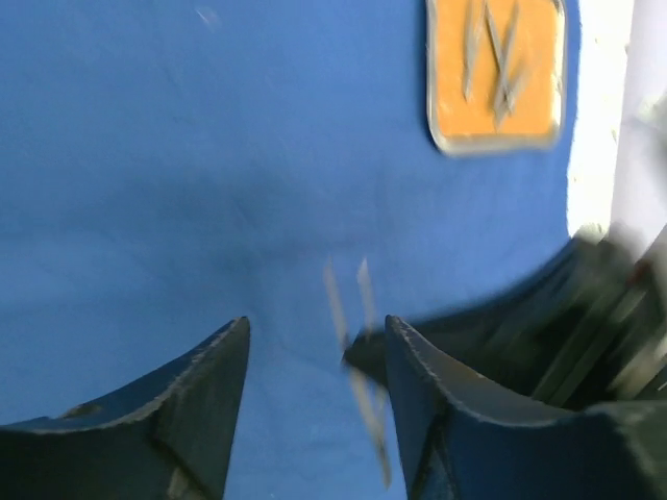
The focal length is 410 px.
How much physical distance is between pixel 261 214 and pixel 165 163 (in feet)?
0.237

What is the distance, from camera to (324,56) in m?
0.308

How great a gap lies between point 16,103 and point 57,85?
0.069ft

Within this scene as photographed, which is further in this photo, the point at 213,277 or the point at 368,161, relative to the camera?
the point at 368,161

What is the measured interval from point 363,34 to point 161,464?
0.337 metres

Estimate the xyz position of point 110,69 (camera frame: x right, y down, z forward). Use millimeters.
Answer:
(-127, -102, 223)

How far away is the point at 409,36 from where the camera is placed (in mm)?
357

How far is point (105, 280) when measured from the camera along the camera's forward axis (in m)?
0.236

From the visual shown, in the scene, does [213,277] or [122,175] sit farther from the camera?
[213,277]

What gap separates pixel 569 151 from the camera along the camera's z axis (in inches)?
22.19

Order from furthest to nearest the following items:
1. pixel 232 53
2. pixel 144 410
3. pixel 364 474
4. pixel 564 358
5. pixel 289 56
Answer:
pixel 364 474, pixel 289 56, pixel 232 53, pixel 564 358, pixel 144 410

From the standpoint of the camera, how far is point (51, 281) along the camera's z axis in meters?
0.220

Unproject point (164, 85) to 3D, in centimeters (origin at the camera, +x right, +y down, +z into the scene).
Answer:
(-10.5, -10.0, 24.0)

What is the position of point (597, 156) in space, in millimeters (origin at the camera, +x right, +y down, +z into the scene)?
(416, -156, 649)

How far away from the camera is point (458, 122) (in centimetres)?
40.9

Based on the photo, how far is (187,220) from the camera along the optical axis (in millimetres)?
259

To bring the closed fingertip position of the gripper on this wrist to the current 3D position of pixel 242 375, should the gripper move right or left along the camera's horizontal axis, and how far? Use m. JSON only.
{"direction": "left", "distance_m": 0.025}

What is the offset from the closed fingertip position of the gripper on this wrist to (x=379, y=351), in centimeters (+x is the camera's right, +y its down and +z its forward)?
(2.7, 2.2, 4.5)

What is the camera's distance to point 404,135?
1.210ft

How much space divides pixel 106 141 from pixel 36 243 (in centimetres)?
6.6

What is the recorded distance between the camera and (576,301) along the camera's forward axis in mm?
136

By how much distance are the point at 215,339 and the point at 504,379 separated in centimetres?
11.1

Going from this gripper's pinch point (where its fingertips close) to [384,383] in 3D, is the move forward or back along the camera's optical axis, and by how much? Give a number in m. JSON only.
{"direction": "forward", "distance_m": 0.048}

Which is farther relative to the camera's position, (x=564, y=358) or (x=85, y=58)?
(x=85, y=58)

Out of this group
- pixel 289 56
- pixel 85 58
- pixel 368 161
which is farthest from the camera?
pixel 368 161

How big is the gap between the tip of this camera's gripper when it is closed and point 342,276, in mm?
195

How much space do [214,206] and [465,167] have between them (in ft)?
0.904
